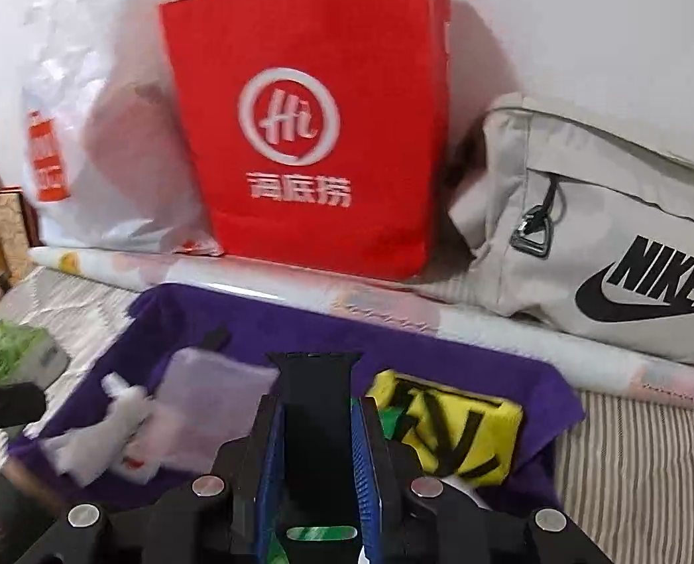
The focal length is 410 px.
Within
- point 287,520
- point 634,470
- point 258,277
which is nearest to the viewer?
point 287,520

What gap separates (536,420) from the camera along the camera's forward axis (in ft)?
0.781

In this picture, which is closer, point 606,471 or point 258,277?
point 606,471

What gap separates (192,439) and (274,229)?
0.216 meters

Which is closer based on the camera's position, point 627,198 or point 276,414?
point 276,414

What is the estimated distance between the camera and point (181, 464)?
0.745 ft

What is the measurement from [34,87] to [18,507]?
0.400 meters

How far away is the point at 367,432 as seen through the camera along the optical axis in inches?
3.96

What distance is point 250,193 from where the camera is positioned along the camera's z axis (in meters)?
0.373

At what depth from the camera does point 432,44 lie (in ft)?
0.823

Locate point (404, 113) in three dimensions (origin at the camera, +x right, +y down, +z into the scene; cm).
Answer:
(4.4, -12.5, 28.4)

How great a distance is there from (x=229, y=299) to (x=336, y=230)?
11.3 cm

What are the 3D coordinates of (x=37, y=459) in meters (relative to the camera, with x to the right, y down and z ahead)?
(-0.210, 0.119, 0.199)

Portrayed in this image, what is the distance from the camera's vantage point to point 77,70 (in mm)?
291

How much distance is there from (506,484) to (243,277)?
26.2 centimetres

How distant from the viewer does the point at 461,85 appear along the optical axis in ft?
1.180

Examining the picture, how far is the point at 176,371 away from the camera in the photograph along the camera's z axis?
294 mm

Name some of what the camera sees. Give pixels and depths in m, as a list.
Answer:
- translucent pouch (211,404): 0.270 m
- yellow-and-black fabric (449,430): 0.238 m
- grey Nike bag (635,245): 0.249 m
- green tissue pack (8,357): 0.141 m
- black watch strap (317,450): 0.114 m
